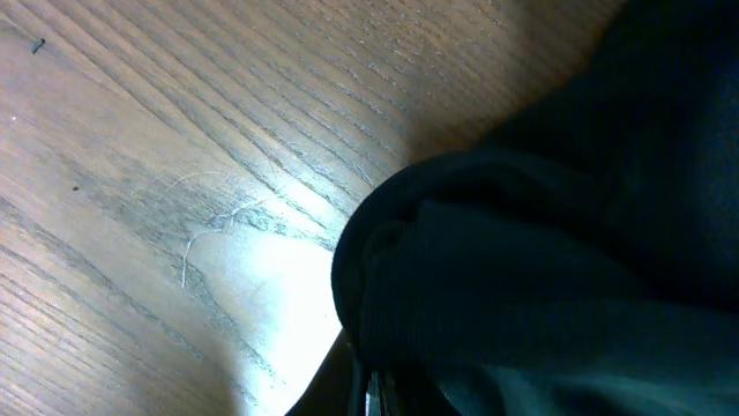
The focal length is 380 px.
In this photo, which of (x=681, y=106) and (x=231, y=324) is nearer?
(x=681, y=106)

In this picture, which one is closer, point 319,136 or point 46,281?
point 319,136

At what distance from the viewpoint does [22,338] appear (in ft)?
0.549

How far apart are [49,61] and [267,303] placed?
0.407 feet

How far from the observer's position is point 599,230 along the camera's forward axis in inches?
5.19

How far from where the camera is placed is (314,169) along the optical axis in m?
0.142

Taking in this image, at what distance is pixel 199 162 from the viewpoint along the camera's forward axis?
145 mm

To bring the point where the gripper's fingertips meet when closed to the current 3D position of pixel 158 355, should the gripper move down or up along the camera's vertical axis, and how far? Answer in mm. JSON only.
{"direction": "down", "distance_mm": 31}

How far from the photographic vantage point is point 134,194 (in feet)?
0.489

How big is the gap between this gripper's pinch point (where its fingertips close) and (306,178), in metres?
0.070

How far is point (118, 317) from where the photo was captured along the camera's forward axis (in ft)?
0.530

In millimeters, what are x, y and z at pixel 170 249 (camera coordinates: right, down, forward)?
(-83, 16, 153)

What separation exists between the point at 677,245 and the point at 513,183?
0.061 metres

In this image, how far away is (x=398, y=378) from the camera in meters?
0.064

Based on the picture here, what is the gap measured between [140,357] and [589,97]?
20.9 centimetres

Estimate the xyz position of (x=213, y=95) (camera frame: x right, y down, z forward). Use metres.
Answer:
(-0.059, -0.042, 0.139)

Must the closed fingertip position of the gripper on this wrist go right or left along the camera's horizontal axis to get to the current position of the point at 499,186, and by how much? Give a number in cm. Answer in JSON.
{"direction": "right", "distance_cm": 4.5}

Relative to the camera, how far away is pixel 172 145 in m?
0.144

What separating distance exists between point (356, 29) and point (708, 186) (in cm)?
12.9

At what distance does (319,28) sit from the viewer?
131 millimetres

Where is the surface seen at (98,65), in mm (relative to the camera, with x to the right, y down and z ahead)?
(-103, -54, 139)

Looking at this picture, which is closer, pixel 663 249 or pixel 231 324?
pixel 663 249

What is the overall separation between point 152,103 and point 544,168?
146mm

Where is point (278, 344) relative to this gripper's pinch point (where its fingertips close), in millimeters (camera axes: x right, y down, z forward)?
(-39, 24, 63)

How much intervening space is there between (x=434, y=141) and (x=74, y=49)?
0.455 feet
